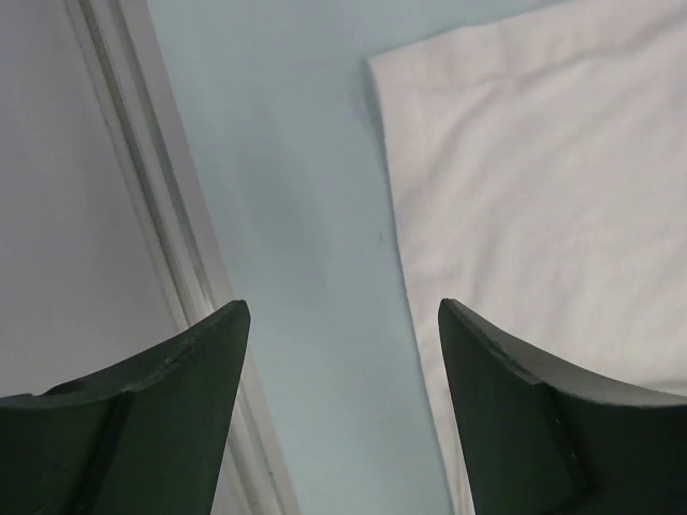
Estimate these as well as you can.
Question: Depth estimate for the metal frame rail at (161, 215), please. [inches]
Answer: approximately 11 inches

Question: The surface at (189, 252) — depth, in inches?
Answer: approximately 11 inches

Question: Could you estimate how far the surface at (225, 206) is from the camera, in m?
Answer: approximately 0.26 meters

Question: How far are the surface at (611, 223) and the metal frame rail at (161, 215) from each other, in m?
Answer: approximately 0.28 meters

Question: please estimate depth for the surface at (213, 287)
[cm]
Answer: approximately 28 centimeters

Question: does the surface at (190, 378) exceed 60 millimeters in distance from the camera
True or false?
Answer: true

